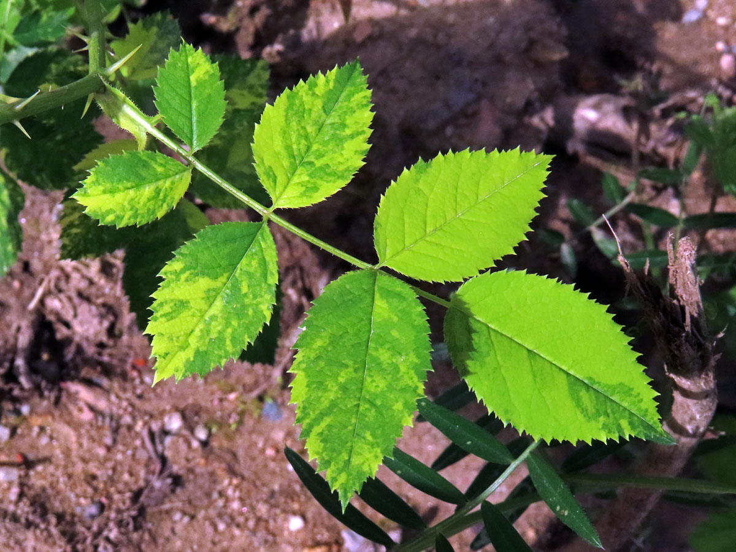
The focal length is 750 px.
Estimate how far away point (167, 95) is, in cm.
11.8
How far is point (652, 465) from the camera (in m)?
0.139
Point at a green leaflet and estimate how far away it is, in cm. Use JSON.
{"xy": [359, 375], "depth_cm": 10.5}
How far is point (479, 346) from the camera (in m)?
0.110
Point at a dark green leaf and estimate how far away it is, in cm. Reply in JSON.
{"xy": [464, 433], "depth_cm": 13.7}
